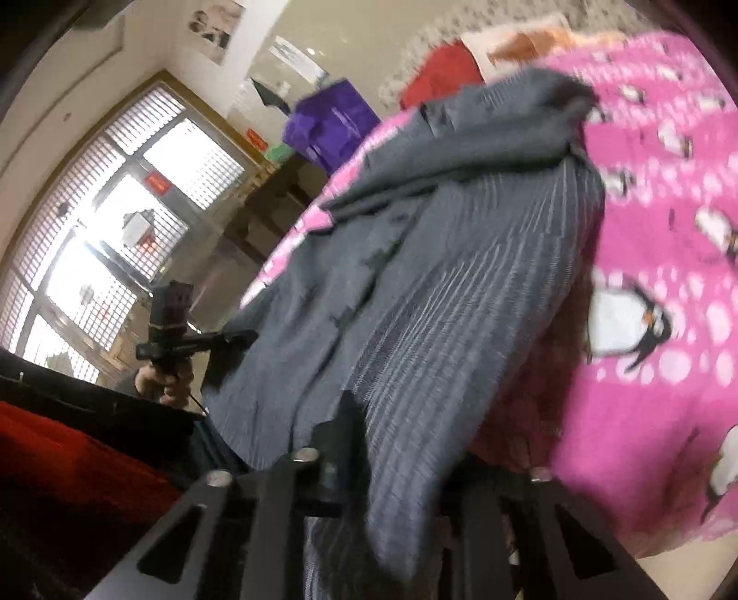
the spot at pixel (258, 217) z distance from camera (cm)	180.4
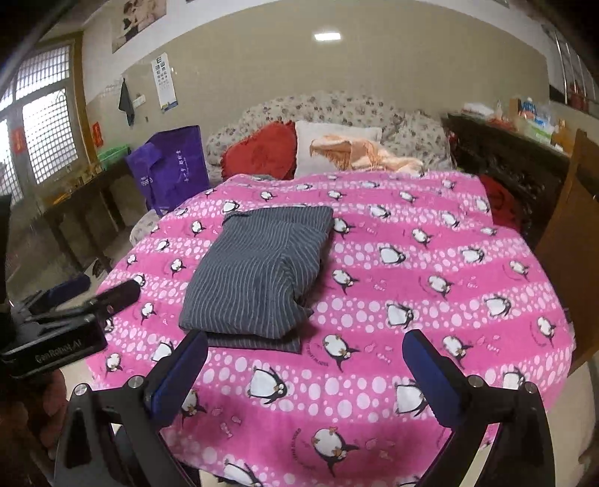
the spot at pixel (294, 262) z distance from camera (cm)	35.5
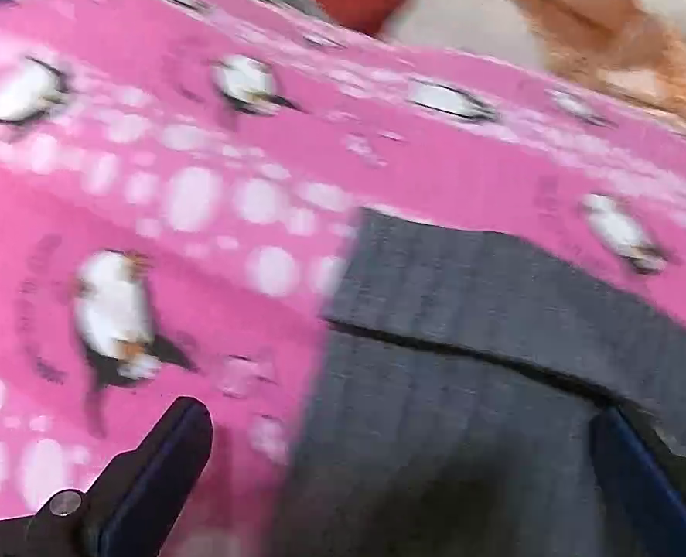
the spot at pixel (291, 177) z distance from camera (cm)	17.7
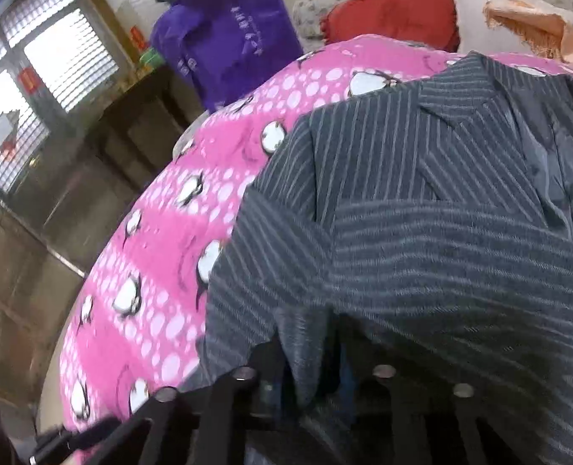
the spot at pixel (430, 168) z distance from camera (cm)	13.6
